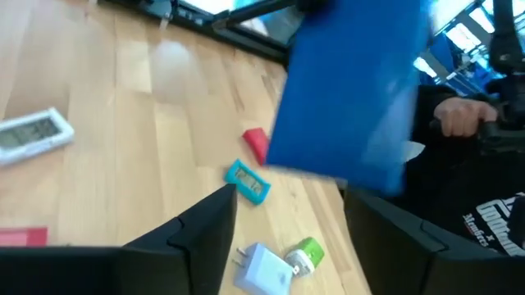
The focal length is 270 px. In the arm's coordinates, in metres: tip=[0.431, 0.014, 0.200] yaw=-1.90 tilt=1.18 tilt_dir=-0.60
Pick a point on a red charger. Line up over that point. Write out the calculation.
Red charger: at (254, 135)
Going straight down, the gripper lands: below the image
Gap right in the image ≈ 0.086 m
Gap up in the image ≈ 0.246 m
Image right, in the arm's axes = (cos(yaw), sin(yaw)) = (cos(-1.90), sin(-1.90)) = (-0.323, -0.946)
Image up, in the arm's axes = (-sin(yaw), cos(yaw)) = (0.946, -0.323)
Move = gap right * image right + gap up * image up = 0.086 * (-0.323, -0.946) + 0.246 * (0.946, -0.323) = (0.205, -0.161) m
Target = tip + move = (0.431, 0.014) + (0.205, -0.161) = (0.636, -0.147) m
Distance to move = sqrt(0.205^2 + (-0.161)^2) = 0.261 m
Lined up already (within 0.02 m)? 0.261 >= 0.02, so no
